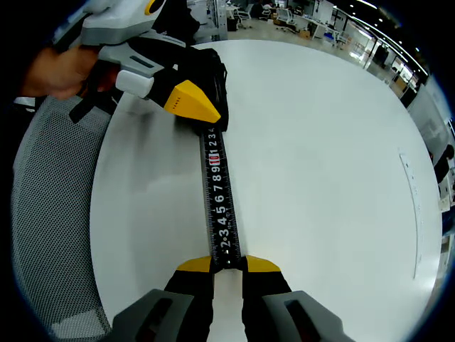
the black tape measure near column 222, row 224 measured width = 0.021 m
